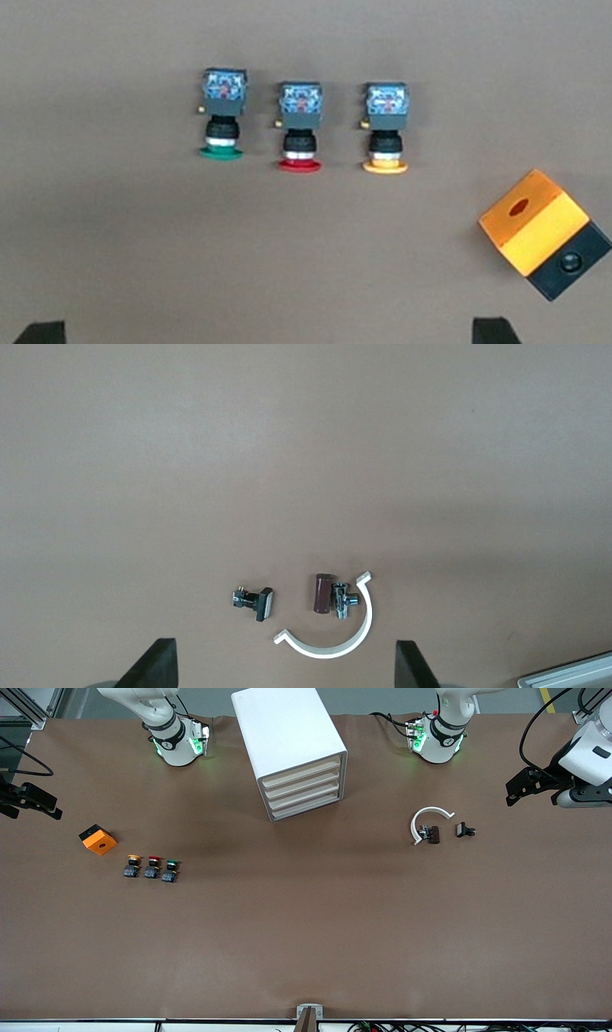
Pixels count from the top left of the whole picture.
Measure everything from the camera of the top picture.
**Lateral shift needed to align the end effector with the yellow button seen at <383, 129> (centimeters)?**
Right: 7.3 cm.

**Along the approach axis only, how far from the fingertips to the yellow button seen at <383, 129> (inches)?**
About 17.0 in.

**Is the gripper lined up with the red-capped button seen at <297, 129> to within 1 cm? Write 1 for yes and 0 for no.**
0

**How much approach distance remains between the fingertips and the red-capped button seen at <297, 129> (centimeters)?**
About 43.9 cm.

